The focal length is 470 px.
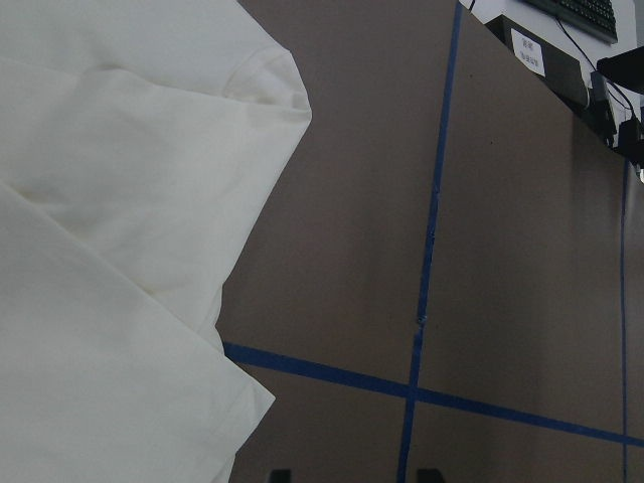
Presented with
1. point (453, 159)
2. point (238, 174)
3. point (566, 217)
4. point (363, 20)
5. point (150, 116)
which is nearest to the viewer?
point (150, 116)

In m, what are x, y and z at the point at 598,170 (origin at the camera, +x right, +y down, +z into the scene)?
(0.385, -0.103, 0.652)

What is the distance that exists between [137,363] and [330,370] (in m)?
0.13

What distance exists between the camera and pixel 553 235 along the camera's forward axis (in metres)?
0.54

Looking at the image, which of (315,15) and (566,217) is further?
(566,217)

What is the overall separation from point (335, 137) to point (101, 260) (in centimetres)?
19.2

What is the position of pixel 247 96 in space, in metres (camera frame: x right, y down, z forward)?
(-0.050, -0.097, 0.308)

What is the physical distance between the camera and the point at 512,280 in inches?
18.71

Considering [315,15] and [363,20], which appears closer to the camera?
[315,15]

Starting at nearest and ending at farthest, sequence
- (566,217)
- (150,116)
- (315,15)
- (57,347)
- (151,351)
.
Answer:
(57,347) → (151,351) → (150,116) → (315,15) → (566,217)

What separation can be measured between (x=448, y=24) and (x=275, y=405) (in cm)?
40.4

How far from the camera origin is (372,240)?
0.36 m

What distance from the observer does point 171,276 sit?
0.26 metres

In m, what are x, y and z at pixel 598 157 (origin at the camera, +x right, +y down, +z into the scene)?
(0.389, -0.122, 0.658)

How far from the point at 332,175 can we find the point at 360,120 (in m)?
0.06

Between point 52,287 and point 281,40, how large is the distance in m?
0.23

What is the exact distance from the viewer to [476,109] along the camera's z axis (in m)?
0.48

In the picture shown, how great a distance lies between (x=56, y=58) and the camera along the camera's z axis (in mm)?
241

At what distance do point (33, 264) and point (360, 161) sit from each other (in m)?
0.23

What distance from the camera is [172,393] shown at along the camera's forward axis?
253mm

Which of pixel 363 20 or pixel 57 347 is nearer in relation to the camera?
pixel 57 347

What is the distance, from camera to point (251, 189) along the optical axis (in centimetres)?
30.0

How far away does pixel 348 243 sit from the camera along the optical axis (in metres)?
0.35
